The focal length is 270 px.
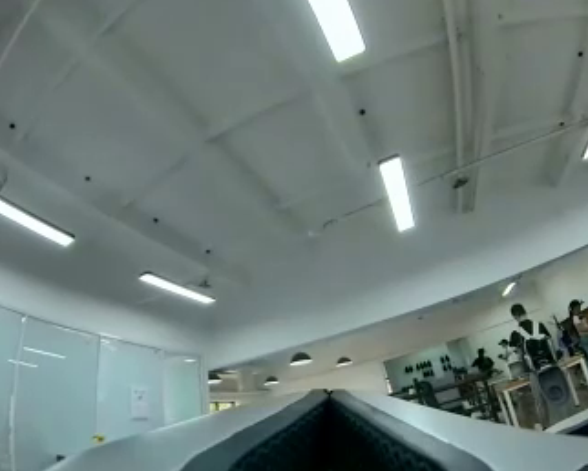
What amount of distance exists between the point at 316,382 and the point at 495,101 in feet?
18.005

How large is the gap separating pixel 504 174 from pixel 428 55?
227.7 cm

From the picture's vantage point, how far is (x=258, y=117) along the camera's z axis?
2728mm

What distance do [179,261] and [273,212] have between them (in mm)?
1695

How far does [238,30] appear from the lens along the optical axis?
2016 mm

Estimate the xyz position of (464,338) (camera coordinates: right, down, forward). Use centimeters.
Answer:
(316.8, 191.3, 437.3)

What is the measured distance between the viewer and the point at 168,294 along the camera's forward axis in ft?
15.462

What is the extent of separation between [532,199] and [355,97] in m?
3.286

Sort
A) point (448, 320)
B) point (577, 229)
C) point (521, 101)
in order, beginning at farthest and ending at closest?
point (448, 320), point (577, 229), point (521, 101)

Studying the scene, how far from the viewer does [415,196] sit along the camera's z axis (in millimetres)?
3754

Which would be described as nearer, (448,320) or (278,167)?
(278,167)

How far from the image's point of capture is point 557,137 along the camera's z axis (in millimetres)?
2713

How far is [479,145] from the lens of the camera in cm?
279.3

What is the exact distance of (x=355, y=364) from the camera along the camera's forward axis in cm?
491.5

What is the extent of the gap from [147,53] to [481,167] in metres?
3.963

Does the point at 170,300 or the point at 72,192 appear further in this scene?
the point at 170,300

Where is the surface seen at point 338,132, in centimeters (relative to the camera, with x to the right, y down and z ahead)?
(46.1, -110.5, 284.6)

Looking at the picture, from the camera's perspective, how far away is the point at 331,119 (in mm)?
2717

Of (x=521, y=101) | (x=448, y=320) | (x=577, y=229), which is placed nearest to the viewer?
(x=521, y=101)

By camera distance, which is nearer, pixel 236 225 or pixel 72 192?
pixel 72 192

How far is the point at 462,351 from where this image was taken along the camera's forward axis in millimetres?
4291

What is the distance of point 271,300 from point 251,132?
3007 millimetres

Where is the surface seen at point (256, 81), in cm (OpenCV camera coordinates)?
(-36.2, -142.2, 240.7)
